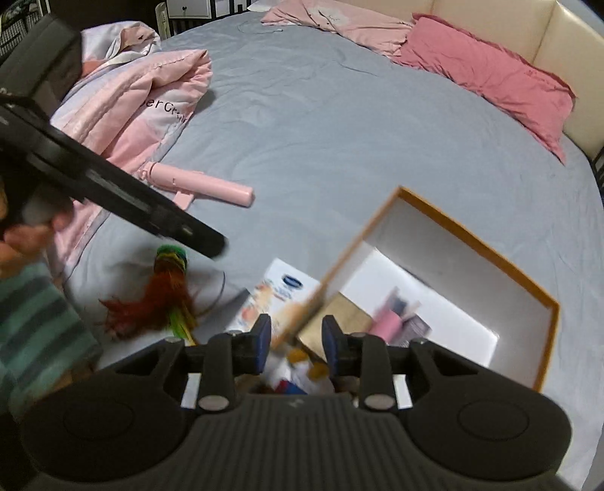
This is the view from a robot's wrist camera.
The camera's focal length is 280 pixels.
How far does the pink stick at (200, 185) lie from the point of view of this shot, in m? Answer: Close to 0.40 m.
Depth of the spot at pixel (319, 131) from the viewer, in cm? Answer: I'd estimate 56 cm.
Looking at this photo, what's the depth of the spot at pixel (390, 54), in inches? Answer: Approximately 34 in.
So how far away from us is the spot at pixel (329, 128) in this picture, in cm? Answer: 57 cm, roughly.
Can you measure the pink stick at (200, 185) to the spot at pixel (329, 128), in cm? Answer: Just about 32 cm.
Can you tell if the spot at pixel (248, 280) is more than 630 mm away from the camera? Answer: no
